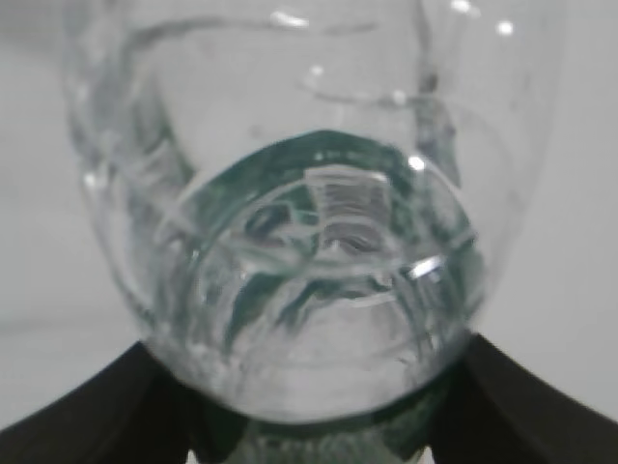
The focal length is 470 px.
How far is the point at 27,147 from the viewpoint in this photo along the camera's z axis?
0.701 feet

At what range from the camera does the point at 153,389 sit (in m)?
0.079

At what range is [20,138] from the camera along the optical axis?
8.33 inches

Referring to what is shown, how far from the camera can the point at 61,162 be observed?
22.5 cm

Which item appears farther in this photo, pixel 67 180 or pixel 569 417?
pixel 67 180

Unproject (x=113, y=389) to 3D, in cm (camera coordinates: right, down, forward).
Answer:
(-3.2, 2.8, 7.7)

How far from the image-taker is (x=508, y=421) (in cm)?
6.7

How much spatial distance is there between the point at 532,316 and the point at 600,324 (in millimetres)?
46

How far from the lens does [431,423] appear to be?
103 mm

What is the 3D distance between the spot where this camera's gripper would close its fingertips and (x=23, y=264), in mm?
159

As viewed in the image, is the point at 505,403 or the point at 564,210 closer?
the point at 505,403

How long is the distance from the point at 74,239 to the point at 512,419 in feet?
0.716

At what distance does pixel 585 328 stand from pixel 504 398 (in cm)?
34.7

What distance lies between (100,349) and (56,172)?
0.092m

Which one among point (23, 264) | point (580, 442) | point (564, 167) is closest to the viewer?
point (580, 442)

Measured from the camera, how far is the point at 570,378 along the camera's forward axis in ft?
1.219

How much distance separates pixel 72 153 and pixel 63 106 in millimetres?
22

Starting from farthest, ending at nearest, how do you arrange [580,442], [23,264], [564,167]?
[564,167] > [23,264] > [580,442]

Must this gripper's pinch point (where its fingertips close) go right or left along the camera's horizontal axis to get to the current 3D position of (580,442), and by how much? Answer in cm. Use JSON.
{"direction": "right", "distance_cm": 3.6}

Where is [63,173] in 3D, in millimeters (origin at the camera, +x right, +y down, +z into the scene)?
(-117, -19, 226)

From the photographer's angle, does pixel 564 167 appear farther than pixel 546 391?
Yes

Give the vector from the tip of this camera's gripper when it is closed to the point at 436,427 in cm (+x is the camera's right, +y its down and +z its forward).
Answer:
(2.7, 1.9, -2.2)

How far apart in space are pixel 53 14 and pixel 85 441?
219 millimetres

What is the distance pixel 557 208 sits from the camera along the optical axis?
0.367 metres

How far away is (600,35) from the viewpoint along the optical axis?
0.356m

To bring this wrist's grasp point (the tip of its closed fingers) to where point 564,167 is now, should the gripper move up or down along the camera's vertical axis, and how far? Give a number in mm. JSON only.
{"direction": "up", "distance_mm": 61}

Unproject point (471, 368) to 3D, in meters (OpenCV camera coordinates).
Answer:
(0.028, 0.027, 0.083)
